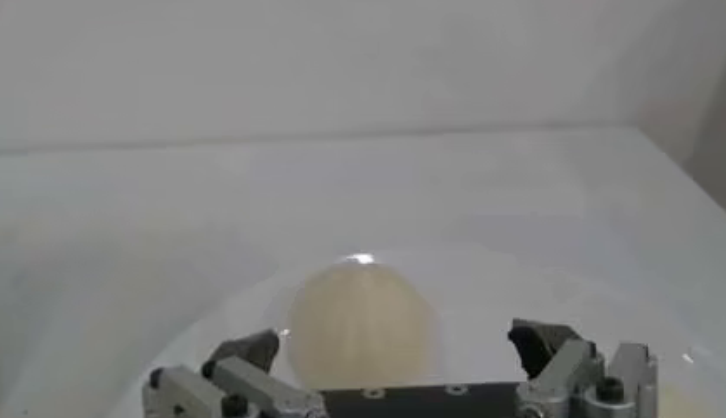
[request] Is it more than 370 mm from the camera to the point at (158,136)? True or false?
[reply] True
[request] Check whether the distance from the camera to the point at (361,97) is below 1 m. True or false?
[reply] True
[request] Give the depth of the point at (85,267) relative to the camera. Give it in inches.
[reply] 16.5
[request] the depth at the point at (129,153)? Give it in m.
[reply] 0.581
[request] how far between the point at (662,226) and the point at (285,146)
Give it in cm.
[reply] 35.7
